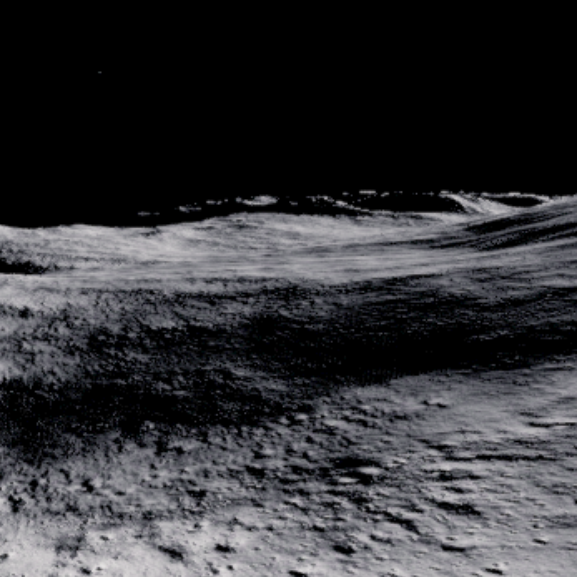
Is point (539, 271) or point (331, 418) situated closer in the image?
point (331, 418)

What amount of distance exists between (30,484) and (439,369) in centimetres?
3102

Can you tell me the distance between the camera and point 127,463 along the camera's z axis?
34.4 m

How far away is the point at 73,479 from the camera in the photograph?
109 feet

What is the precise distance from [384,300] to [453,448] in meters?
42.5

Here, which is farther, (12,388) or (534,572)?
(12,388)

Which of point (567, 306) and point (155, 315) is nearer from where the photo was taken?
point (567, 306)

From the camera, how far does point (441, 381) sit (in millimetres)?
38975

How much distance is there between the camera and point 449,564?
1512cm

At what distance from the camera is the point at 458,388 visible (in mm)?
36612

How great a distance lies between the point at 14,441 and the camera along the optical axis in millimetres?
42469

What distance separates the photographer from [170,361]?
57075mm

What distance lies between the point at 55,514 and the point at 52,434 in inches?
665

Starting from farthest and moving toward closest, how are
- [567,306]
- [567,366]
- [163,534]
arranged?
[567,306] → [567,366] → [163,534]

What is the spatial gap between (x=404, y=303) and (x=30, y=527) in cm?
4826

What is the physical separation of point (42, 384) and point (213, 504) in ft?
121

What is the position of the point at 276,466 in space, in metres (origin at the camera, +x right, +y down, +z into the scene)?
(-0.72, 10.14, 28.97)

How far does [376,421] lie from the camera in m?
33.5

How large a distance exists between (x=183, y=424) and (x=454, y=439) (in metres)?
21.4

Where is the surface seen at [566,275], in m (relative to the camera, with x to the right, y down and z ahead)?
(30.40, -0.85, 62.95)

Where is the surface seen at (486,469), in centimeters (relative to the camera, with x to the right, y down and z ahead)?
(825, 780, 2257)

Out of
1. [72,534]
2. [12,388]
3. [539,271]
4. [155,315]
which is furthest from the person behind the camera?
[155,315]

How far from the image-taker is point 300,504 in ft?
74.5
